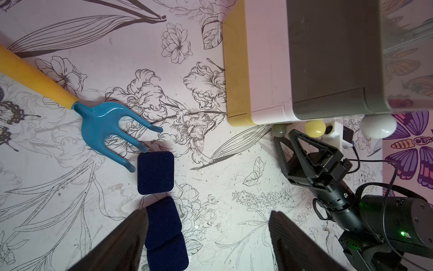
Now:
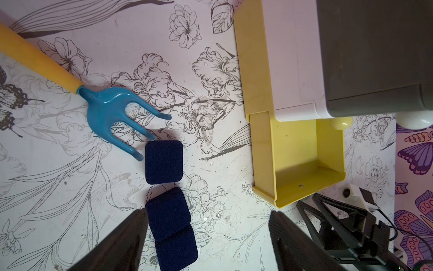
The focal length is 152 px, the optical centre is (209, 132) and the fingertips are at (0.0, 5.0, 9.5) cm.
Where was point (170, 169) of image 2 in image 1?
[162, 178]
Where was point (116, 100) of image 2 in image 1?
[110, 114]
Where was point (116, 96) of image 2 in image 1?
[110, 111]
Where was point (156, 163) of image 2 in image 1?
[148, 173]
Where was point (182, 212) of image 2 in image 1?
[173, 221]
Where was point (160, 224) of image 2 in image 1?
[152, 233]
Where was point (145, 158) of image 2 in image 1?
[137, 169]
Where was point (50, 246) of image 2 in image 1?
[43, 256]
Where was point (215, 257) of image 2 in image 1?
[206, 264]
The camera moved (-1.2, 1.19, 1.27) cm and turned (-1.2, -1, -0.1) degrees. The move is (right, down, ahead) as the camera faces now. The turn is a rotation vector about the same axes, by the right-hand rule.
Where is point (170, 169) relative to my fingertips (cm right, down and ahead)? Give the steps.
Same point in image 1: (162, 178)
Lens distortion: small
Corrected for the turn = (162, 178) rotated by (1.2, 1, 0.1) degrees = (165, 174)
Parallax in x = 165 - 170 = -5 px, too small to triangulate
Depth ≈ 22.4 cm
Right of the camera ≈ -5.8 cm
Down from the camera ≈ 5.0 cm
From the fingertips = (right, down, depth) - fingertips = (-5.8, 5.0, 22.4) - (0.0, 5.0, 9.5) = (-5.8, 0.0, 12.9) cm
Is that point where the fingertips would close? no
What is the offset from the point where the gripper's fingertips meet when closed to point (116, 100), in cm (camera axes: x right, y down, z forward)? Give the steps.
Same point in image 1: (110, 114)
Lens distortion: small, but non-square pixels can throw off triangulation
Depth ≈ 21.2 cm
Right of the camera ≈ -13.0 cm
Down from the camera ≈ -4.2 cm
From the fingertips = (right, down, depth) - fingertips = (-13.0, -4.2, 21.2) - (0.0, 5.0, 9.5) = (-13.0, -9.2, 11.7) cm
Is that point where the fingertips would close? no
